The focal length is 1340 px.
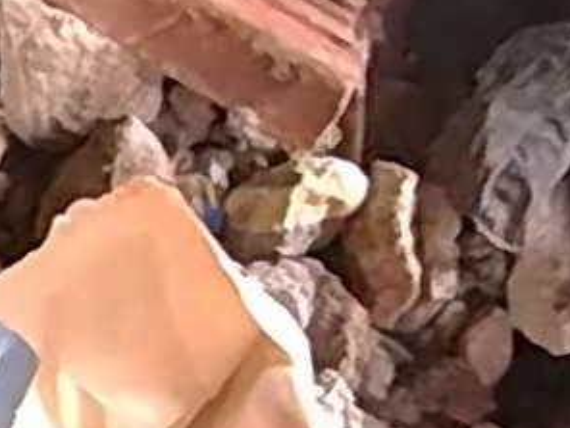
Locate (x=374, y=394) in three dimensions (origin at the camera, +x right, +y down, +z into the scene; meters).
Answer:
(0.032, 0.065, 0.493)

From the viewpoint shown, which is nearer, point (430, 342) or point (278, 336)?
point (278, 336)

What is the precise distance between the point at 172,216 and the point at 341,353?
3.61 inches

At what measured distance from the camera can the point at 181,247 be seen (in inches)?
16.58

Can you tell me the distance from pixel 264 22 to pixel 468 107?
0.08 meters

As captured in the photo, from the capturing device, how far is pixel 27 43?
1.528 feet

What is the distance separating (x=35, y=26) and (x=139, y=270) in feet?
0.33

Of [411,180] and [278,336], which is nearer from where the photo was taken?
[278,336]

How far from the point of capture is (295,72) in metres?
0.47

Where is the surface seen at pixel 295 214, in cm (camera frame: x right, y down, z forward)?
(0.4, 0.0, 47.4)

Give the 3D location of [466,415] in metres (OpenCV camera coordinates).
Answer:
(0.064, 0.072, 0.490)

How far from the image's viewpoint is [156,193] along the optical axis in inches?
15.84

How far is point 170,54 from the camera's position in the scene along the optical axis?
1.560 ft

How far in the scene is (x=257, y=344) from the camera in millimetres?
425

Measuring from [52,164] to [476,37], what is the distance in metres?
0.17

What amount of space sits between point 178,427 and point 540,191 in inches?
6.22

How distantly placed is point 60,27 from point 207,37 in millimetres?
52

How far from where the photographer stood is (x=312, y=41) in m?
0.48

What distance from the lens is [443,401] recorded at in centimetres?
49.0

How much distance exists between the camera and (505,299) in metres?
0.52
